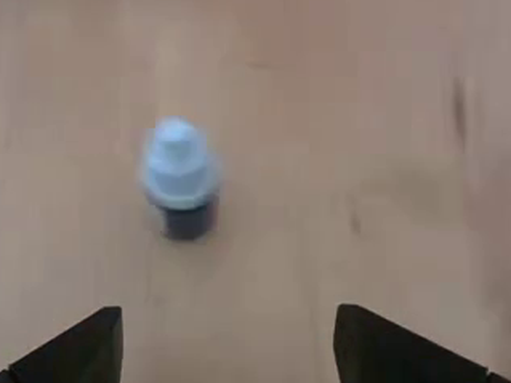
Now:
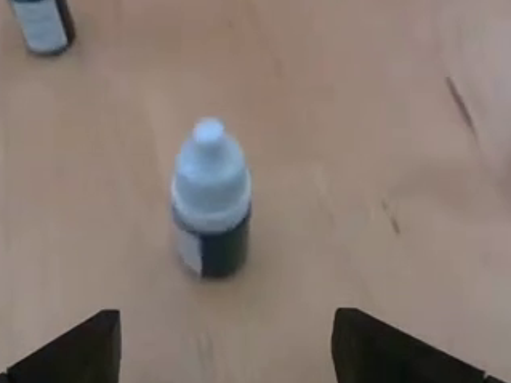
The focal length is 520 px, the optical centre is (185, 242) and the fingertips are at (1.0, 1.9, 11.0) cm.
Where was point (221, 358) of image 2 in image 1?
[180, 309]
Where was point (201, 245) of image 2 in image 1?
[167, 216]
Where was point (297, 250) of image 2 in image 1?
[261, 227]
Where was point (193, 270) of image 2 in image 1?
[162, 231]
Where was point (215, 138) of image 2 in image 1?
[178, 139]
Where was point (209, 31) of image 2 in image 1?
out of view
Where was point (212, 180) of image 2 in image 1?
[175, 172]
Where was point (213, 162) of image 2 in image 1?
[179, 155]
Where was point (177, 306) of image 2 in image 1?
[144, 259]
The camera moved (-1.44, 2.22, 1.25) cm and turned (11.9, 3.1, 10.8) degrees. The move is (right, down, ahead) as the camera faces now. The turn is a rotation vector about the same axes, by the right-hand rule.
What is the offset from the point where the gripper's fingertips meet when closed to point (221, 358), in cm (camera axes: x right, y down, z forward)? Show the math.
Same point in image 1: (180, 309)
Lens distortion: small
Without the rotation = (180, 309) rotated by (-11.9, -3.1, -10.8) degrees = (175, 426)
Parallax in y = 426 − 358 = 68 px
Pixels from centre = 426 − 242 = 184 px
Depth = (focal length × move down − pixels from centre × move ahead) / parallax = (520 × 2.22 − 184 × 1.25) / 68 = (1154.4 − 230) / 68 = 924.4 / 68 = 13.6 cm
Right of the camera = (x − centre x) × depth / focal length = (221 − 185) × 13.6 / 520 = 0.9 cm
Down from the camera = (y − centre y) × depth / focal length = (358 − 242) × 13.6 / 520 = 3.0 cm
From the fingertips = (right, down, depth) − fingertips = (0.9, 3.0, 13.6) − (1.0, 1.9, 11.0) = (-0.1, 1.1, 2.6) cm
Between the fingers? no
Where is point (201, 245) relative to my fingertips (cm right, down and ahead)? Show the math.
Same point in image 1: (167, 216)
Lens distortion: small
Without the rotation = (167, 216) rotated by (-11.9, -3.1, -10.8) degrees = (144, 331)
Parallax in y = 331 − 245 = 86 px
Pixels from centre = 331 − 242 = 89 px
Depth = (focal length × move down − pixels from centre × move ahead) / parallax = (520 × 2.22 − 89 × 1.25) / 86 = (1154.4 − 111.25) / 86 = 1043.15 / 86 = 12.1 cm
Right of the camera = (x − centre x) × depth / focal length = (201 − 185) × 12.1 / 520 = 0.4 cm
Down from the camera = (y − centre y) × depth / focal length = (245 − 242) × 12.1 / 520 = 0.1 cm
From the fingertips = (right, down, depth) − fingertips = (0.4, 0.1, 12.1) − (1.0, 1.9, 11.0) = (-0.6, -1.8, 1.1) cm
Between the fingers? no
